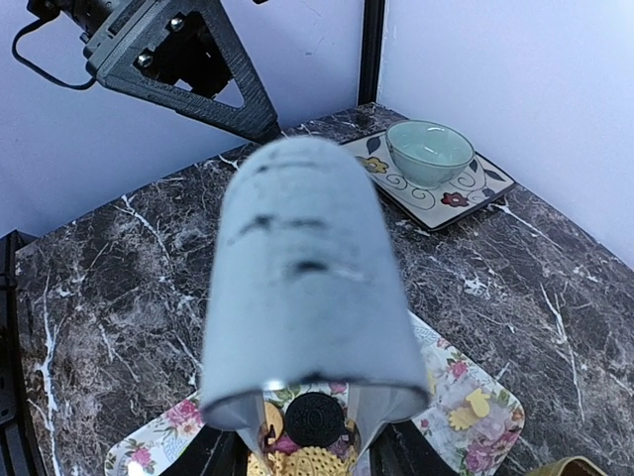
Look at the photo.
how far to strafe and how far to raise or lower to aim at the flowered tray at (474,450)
Shift it 135 mm right and 162 mm down.
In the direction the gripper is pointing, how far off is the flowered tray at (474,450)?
The flowered tray at (474,450) is 60 mm ahead.
